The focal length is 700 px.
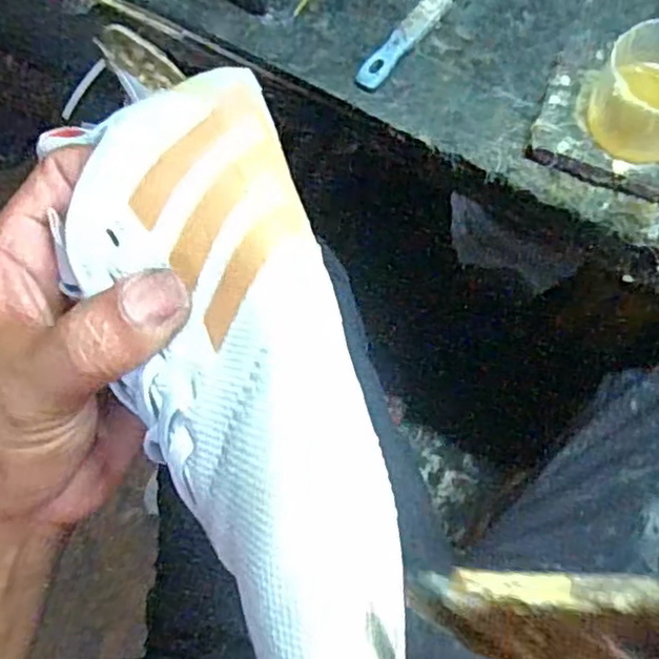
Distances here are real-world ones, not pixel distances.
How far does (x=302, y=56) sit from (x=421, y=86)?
8.5cm

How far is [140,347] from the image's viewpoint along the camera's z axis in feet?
0.650

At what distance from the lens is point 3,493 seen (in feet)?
0.751

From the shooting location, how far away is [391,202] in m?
0.477

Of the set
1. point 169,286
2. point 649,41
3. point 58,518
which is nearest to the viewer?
point 169,286

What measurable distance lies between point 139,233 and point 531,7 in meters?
0.399

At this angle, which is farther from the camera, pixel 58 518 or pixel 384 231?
pixel 384 231

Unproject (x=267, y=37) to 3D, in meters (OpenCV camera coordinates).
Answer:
(-0.042, -0.201, 0.493)

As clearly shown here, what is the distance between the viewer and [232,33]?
0.495m

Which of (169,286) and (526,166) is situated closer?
(169,286)

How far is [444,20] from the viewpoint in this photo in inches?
19.38

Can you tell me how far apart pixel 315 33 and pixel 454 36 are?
96 mm

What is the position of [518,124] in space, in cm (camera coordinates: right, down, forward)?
(12.6, -13.6, 46.6)

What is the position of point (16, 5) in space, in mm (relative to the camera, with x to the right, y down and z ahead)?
(-500, -518, 1163)

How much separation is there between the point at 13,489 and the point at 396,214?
0.317 m

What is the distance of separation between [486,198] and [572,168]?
0.057 m

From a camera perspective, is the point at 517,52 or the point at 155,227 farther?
the point at 517,52

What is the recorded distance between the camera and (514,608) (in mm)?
125

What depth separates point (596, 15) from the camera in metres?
0.490

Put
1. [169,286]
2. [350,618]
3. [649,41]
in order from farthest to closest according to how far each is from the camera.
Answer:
[649,41] > [169,286] > [350,618]

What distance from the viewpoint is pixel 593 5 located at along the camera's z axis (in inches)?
19.42

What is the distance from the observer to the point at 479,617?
5.03 inches

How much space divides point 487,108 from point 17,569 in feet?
1.263
